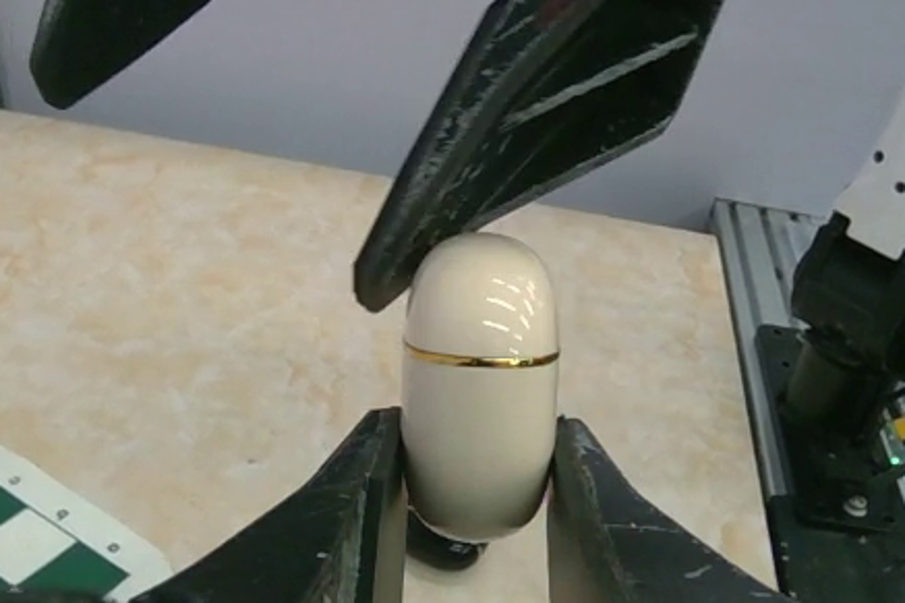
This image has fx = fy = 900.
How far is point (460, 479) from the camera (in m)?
0.121
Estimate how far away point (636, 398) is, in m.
0.610
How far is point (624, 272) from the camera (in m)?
0.741
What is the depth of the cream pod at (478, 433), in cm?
12.5
